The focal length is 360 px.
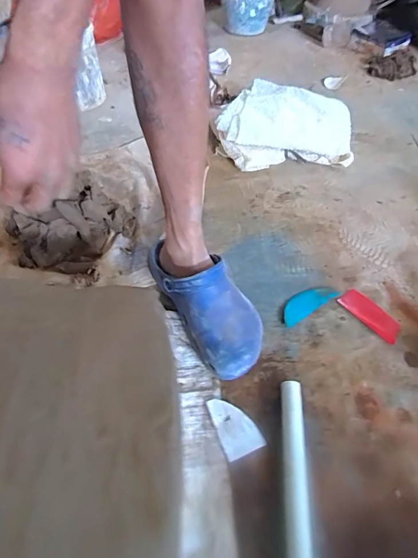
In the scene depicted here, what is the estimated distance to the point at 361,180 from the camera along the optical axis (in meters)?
0.85

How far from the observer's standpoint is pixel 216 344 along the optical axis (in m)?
0.51

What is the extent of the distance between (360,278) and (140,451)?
49.5 cm

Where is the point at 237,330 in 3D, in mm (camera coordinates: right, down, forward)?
(42, 76, 525)

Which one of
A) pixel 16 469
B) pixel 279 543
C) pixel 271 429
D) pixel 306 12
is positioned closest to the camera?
pixel 16 469

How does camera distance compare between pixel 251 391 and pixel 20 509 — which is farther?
pixel 251 391

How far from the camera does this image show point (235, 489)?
0.44 m

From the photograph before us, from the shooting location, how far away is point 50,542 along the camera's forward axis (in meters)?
0.29

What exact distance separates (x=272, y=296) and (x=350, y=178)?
414mm

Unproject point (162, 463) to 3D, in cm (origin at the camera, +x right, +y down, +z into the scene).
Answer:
(-4.5, 17.8, 34.4)

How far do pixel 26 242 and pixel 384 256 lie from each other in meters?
0.67

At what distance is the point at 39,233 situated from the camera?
64.8 cm

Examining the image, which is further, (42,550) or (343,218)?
(343,218)

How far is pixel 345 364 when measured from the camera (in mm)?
554

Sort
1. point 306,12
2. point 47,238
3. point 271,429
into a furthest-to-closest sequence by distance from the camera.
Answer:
point 306,12 → point 47,238 → point 271,429

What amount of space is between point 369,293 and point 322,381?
0.20m

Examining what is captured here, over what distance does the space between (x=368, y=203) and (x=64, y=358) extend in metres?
0.70

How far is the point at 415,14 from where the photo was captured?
4.284 ft

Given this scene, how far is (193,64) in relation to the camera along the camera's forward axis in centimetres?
38.9

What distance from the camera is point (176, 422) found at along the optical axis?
1.218 feet

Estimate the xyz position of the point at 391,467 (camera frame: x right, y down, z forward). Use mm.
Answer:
(241, 247, 468)

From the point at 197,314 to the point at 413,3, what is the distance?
1.54 meters

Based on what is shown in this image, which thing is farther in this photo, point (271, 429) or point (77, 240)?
point (77, 240)
